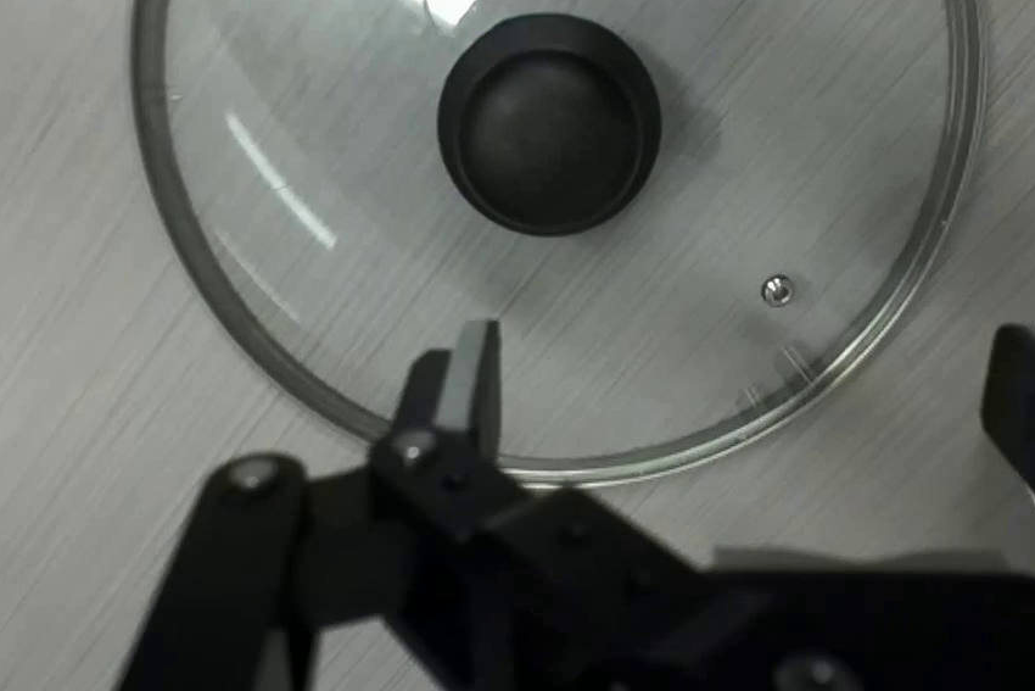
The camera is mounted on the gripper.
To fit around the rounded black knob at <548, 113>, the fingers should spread 5.6 centimetres.
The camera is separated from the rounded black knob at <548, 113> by 21.7 centimetres.
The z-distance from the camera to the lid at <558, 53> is 21.6 centimetres.
